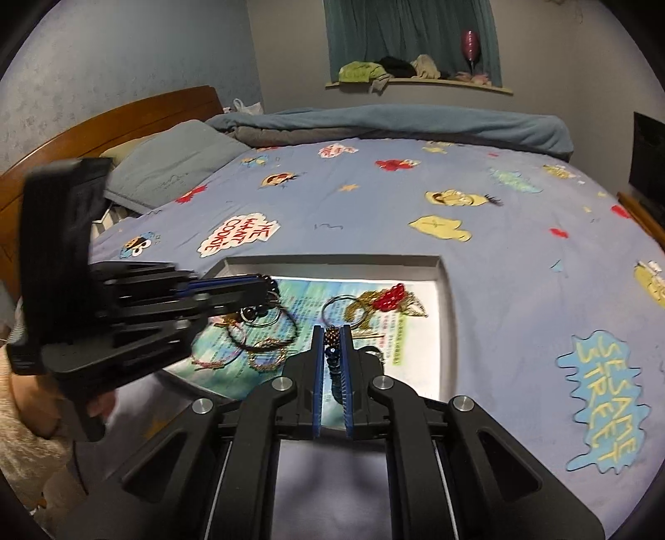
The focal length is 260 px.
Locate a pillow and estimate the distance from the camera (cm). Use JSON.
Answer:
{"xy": [175, 162], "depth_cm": 84.2}

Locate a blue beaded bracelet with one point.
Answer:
[333, 353]

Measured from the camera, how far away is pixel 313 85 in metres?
1.857

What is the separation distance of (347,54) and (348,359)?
2593 millimetres

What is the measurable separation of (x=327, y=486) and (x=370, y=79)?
7.712 ft

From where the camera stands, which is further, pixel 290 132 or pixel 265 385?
pixel 290 132

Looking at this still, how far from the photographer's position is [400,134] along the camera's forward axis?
95.3cm

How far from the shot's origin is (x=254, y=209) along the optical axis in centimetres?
55.0

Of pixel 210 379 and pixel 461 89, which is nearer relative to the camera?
pixel 210 379

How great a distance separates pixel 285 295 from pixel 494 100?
231.6 centimetres

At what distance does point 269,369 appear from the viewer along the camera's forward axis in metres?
0.223

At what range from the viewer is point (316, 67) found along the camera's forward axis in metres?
1.731

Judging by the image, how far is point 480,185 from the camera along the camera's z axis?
19.41 inches

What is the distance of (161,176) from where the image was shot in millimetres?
755

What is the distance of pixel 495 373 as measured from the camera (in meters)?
0.173

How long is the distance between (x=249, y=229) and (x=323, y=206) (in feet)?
0.501

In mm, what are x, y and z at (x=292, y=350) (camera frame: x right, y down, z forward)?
(-35, 76, 239)

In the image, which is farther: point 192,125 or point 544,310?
point 192,125

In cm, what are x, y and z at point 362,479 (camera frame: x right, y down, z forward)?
(2.3, 14.1, 13.1)
